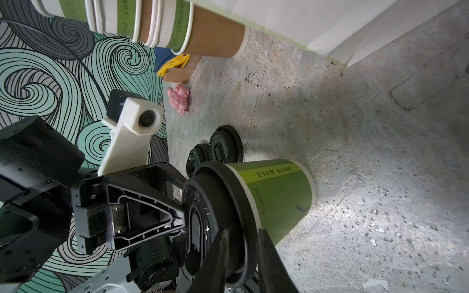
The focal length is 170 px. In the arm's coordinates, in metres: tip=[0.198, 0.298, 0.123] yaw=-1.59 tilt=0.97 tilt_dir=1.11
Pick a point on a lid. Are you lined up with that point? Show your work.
Lid: pixel (220, 223)
Where the gripper would land if lowered straight down: (256, 229)
Error right in the picture ≈ -0.014 m
Error up in the picture ≈ 0.004 m
Picture right, in the arm's axes = (cos(yaw), sin(yaw)) = (cos(-1.59), sin(-1.59)) = (-0.019, -1.000)
Picture up, in the arm's axes = (-sin(yaw), cos(yaw)) = (1.000, -0.019)
Move = error right * picture right + error up * picture up = -0.014 * (-0.019, -1.000) + 0.004 * (1.000, -0.019) = (0.004, 0.014) m
Goal = tip + move = (0.198, 0.298) + (0.004, 0.014) = (0.202, 0.312) m
Distance to move = sqrt(0.004^2 + 0.014^2) = 0.015 m
Lined up (within 0.02 m)? 0.015 < 0.02, so yes
